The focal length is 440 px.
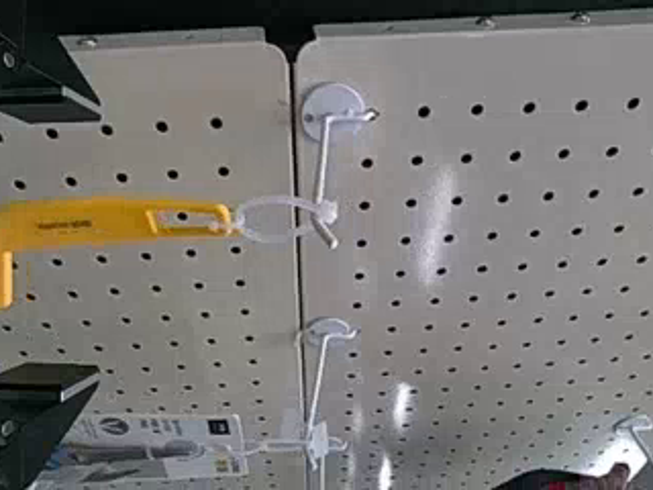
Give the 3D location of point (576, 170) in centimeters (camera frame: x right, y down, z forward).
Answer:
(14.9, -4.5, 27.4)

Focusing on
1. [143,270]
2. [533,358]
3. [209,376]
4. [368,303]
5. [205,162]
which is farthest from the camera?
[533,358]

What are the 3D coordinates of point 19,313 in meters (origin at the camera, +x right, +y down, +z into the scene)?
(-0.218, 0.049, 0.297)

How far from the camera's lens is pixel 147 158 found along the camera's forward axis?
23.8 cm

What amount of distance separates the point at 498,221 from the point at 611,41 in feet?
0.366

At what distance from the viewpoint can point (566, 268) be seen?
1.066ft

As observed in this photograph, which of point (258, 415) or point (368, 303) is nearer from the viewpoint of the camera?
point (368, 303)

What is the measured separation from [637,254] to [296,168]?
249mm

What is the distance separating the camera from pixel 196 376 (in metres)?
0.360

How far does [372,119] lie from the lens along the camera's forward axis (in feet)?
0.790

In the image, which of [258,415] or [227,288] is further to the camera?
[258,415]

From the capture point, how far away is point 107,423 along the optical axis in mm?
254

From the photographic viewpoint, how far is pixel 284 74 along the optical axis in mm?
220

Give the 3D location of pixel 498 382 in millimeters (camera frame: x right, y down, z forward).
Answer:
(154, 124, 408)

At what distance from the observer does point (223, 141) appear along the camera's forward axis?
9.36 inches

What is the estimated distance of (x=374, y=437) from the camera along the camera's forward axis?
1.476 ft

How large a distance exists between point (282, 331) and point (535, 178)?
0.663 ft

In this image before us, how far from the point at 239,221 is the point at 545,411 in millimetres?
411

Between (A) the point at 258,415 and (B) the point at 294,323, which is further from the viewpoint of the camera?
(A) the point at 258,415

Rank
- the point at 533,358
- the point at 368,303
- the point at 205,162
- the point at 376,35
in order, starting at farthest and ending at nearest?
the point at 533,358 → the point at 368,303 → the point at 205,162 → the point at 376,35

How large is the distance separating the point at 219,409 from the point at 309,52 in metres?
0.315

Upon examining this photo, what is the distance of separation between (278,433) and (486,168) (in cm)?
31.5

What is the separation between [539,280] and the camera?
33.0cm
